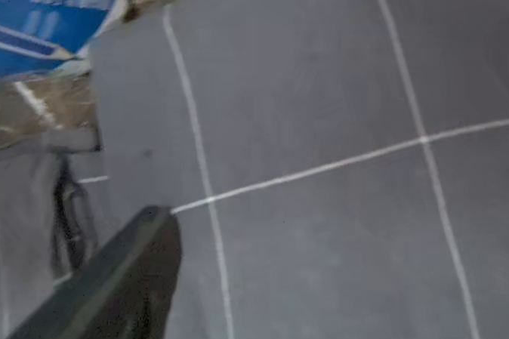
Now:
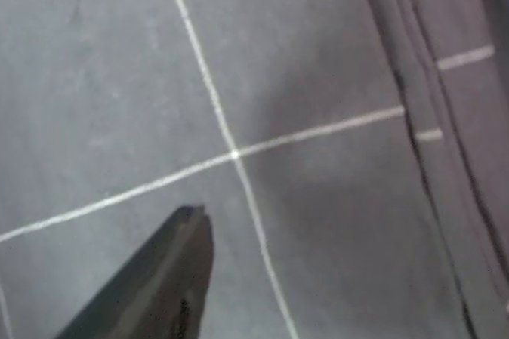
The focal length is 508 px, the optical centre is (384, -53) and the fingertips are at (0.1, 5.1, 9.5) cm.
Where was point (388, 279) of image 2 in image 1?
out of view
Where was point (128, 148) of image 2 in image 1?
[343, 130]
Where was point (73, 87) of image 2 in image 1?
[301, 84]
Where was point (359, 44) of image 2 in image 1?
out of view
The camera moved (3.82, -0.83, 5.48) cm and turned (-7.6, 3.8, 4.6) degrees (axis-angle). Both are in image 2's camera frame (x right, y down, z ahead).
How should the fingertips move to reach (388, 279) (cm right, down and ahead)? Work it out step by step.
In image 1: out of view, so can't triangulate
Estimated depth ≈ 9.7 cm
Right of the camera ≈ 0.1 cm
Down from the camera ≈ 5.9 cm
From the fingertips = (right, down, depth) - fingertips = (0.1, 5.9, 9.7) - (0.1, 5.1, 9.5) = (0.0, 0.8, 0.2) cm
Between the fingers? yes
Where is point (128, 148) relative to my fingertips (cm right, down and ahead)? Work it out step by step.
In image 1: (343, 130)
Lens distortion: small
Corrected for the turn = (343, 130) rotated by (7.6, -3.8, -4.6) degrees = (323, 62)
Disparity in x = 323 - 128 = 195 px
Pixels from centre = 323 - 384 = -61 px
Depth = (focal length × move right - pixels from centre × move ahead) / disparity = (508 × 3.82 - (-61) × 5.48) / 195 = (1940.56 - (-334.28)) / 195 = 2274.84 / 195 = 11.7 cm
Right of the camera ≈ -6.0 cm
Down from the camera ≈ 4.3 cm
From the fingertips = (right, down, depth) - fingertips = (-6.0, 4.3, 11.7) - (0.1, 5.1, 9.5) = (-6.1, -0.8, 2.2) cm
Between the fingers? no
